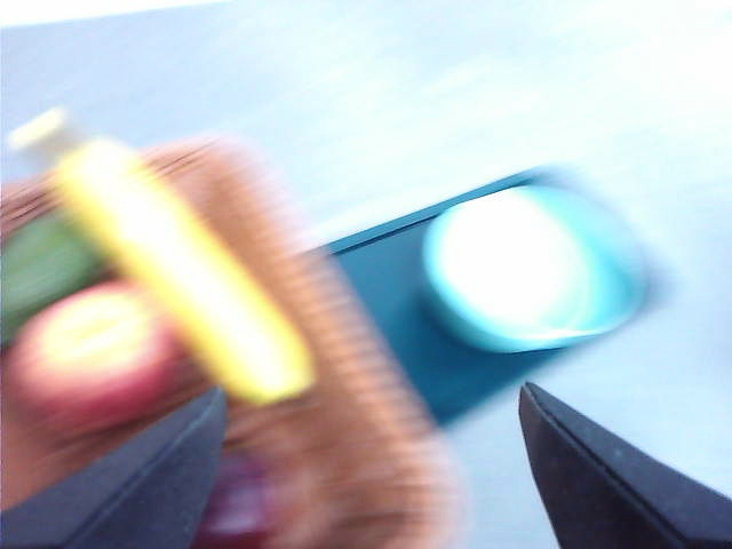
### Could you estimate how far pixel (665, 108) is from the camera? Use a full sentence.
From where the picture was taken, pixel (665, 108) is about 0.608m away.

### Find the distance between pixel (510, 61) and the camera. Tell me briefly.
The camera's distance to pixel (510, 61) comes out to 0.599m.

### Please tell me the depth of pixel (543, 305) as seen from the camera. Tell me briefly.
The z-distance from the camera to pixel (543, 305) is 0.397m.

